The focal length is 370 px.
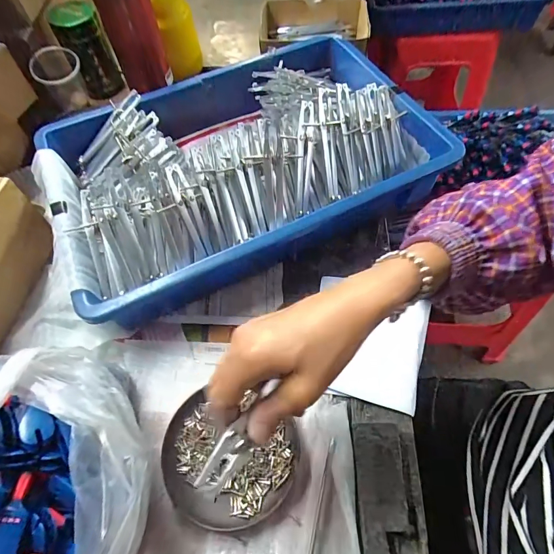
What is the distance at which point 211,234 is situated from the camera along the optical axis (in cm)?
39.7

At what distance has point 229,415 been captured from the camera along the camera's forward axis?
0.246m

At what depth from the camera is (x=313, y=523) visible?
31.2cm

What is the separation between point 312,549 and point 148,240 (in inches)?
12.35

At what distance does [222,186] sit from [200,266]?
92 mm

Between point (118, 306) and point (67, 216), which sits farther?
point (67, 216)

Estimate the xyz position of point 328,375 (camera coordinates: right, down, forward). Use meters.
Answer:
(0.032, 0.060, 0.229)

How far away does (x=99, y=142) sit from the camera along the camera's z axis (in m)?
0.457

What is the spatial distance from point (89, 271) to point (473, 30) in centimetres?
100.6

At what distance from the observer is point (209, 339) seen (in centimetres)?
39.6

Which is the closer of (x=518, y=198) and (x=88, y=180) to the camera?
(x=518, y=198)

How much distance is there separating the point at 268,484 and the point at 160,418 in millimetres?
122

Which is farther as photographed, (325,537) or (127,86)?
(127,86)

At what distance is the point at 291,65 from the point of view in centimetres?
52.2

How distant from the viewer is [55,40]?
0.513 m

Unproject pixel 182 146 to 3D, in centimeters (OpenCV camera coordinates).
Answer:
(-13.0, -18.0, 51.3)

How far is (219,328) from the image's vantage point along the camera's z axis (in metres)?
0.403

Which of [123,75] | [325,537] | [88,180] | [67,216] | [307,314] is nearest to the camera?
[307,314]

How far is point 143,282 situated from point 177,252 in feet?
0.150

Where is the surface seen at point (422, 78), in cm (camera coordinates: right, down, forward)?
(45.2, -61.6, 115.5)

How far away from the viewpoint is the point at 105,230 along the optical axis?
0.368m

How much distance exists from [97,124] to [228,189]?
19.6 centimetres

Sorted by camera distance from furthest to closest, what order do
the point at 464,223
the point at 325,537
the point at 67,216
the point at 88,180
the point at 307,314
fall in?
the point at 88,180 > the point at 67,216 > the point at 325,537 > the point at 464,223 > the point at 307,314
